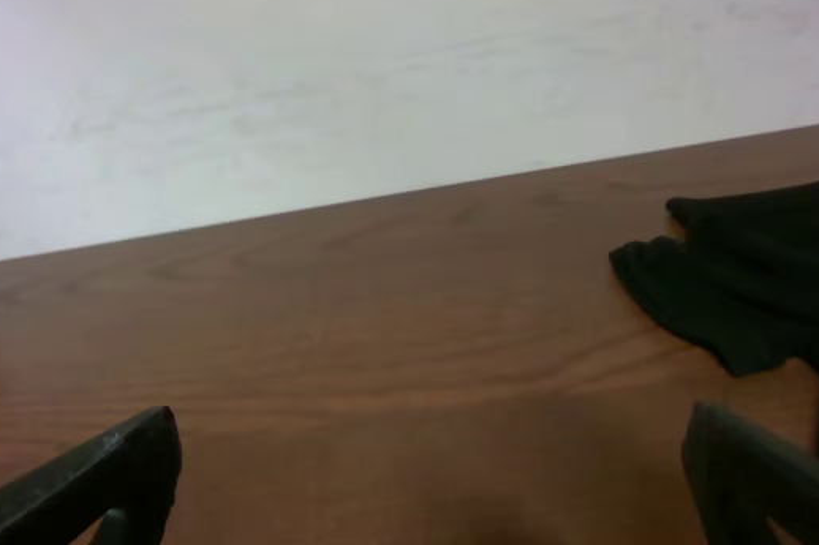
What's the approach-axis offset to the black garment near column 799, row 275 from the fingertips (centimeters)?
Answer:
approx. 21.9 cm
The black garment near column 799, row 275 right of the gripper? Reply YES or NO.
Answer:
YES
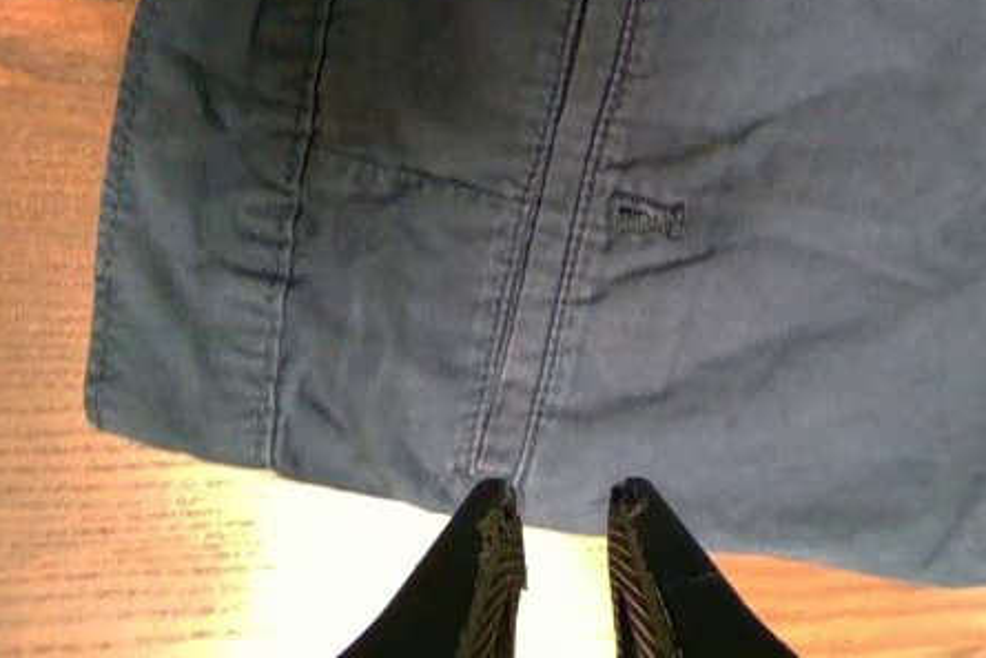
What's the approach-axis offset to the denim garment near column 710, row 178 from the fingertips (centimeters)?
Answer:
approx. 10.8 cm
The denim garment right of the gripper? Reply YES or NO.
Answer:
YES
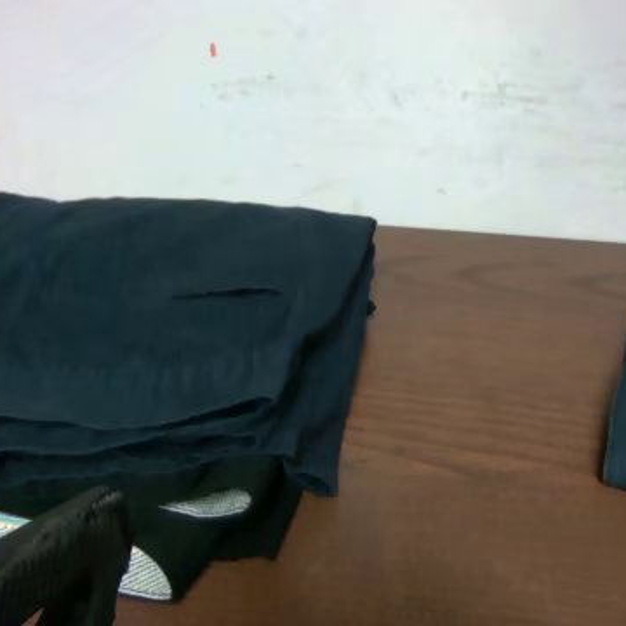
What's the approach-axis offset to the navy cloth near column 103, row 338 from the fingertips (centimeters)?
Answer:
approx. 20.5 cm
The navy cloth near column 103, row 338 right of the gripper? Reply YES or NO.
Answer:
NO
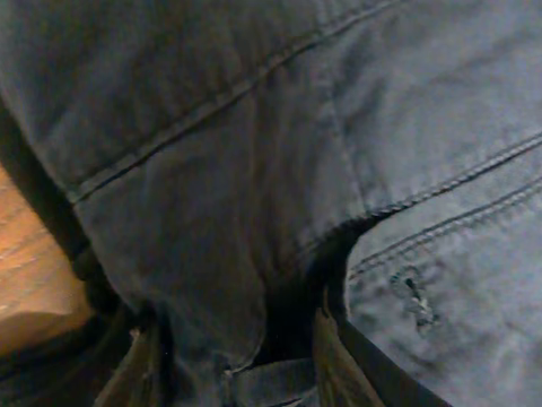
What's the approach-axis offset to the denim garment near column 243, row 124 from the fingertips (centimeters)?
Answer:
approx. 3.4 cm
